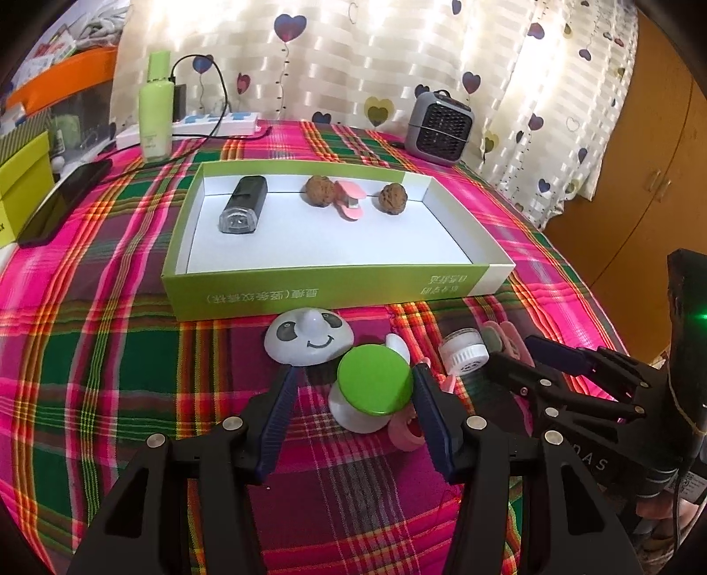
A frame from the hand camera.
(1) the power strip seen at <220, 121> or the green bottle seen at <156, 109> nearer to camera
Solution: The green bottle.
(2) What's the distance from my viewpoint to the small grey heater seen at <442, 128>?
Solution: 39.0 centimetres.
(3) Of the pink clip seen at <351, 198> and the green-and-white box seen at <335, 287>, which is a longer way from the camera?
Solution: The pink clip.
